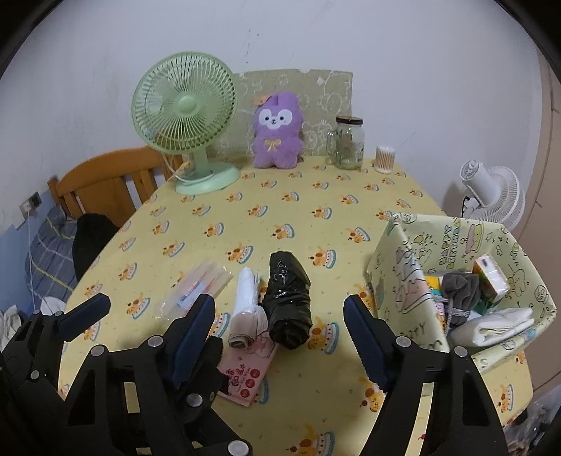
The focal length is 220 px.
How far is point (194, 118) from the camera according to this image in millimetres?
333

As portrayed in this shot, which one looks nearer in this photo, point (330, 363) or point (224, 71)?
point (330, 363)

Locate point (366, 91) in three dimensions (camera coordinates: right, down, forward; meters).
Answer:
(0.257, -0.440, 0.482)

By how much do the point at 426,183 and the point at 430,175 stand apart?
0.118 feet

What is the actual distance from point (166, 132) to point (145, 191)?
18.95 inches

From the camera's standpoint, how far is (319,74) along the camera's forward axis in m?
0.467

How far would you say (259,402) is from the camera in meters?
0.150

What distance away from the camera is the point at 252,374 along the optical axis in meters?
0.165

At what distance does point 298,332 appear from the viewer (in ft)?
0.586

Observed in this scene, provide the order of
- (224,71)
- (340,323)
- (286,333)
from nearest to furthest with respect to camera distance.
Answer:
1. (286,333)
2. (340,323)
3. (224,71)

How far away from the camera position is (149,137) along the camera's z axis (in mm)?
328

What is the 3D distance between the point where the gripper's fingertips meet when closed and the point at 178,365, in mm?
76

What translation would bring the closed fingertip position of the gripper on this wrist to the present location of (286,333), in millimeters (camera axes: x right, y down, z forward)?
(6, 43, 47)

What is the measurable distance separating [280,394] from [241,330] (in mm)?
69

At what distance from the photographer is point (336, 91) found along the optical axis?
49.6cm

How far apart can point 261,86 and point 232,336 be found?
62.1cm

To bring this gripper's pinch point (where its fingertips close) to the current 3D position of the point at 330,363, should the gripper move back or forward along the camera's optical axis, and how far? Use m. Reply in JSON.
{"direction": "forward", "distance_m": 0.048}

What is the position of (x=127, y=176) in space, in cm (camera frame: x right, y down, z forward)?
(-59.6, -25.9, 67.2)

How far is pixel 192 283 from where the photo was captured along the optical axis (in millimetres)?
233

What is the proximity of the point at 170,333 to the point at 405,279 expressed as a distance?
15.7 cm

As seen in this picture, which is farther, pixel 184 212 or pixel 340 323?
pixel 184 212

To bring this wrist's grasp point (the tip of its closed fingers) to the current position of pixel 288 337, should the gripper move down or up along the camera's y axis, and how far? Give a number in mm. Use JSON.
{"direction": "down", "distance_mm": 46}

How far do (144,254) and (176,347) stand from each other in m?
0.307

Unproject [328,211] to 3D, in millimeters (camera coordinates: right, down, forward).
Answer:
(88, -54, 377)

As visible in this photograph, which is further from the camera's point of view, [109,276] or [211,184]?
[211,184]

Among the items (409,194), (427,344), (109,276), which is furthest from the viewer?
(409,194)

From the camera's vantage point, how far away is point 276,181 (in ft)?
1.590
